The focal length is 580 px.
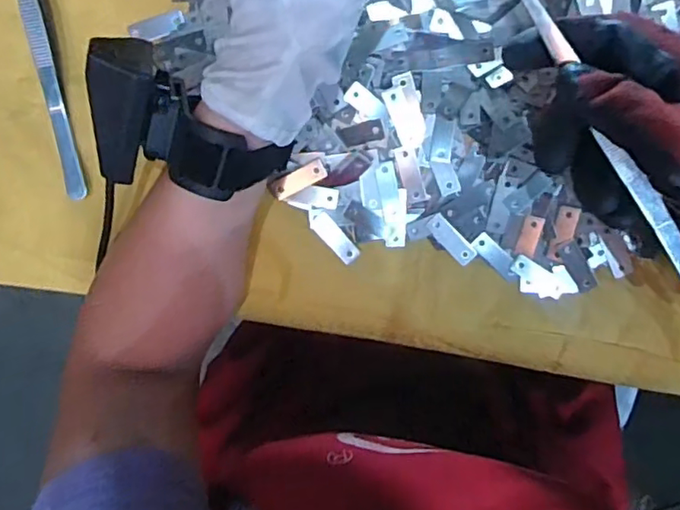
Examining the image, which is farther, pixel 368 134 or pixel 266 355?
pixel 266 355

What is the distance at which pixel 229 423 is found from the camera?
0.498 metres

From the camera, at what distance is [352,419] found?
0.488 meters

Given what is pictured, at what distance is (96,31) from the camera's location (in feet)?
1.123

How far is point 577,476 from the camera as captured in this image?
1.521ft

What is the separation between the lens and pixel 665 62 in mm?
245

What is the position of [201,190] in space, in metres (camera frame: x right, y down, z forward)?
(-0.068, -0.031, 0.281)

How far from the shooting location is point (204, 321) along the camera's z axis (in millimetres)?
335

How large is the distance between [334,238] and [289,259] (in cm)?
3.1

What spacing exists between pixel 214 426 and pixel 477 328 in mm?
256

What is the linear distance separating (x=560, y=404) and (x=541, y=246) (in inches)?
7.02

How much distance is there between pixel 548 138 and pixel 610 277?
0.397ft

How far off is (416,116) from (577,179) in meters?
0.100

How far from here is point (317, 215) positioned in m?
0.355

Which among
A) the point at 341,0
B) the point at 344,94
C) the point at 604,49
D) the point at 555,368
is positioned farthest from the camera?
the point at 555,368

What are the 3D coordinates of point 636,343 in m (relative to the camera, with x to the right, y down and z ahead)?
(0.183, 0.055, 0.356)

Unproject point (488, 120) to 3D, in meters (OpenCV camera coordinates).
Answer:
(0.087, -0.078, 0.336)

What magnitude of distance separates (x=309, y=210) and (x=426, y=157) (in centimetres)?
7.8

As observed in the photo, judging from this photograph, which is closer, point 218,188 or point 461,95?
point 218,188

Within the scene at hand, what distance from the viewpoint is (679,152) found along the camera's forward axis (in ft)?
0.776

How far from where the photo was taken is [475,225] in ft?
1.159

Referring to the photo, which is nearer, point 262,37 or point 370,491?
point 262,37

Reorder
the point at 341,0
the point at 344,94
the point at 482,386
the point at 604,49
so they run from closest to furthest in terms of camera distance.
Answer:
the point at 341,0 < the point at 604,49 < the point at 344,94 < the point at 482,386
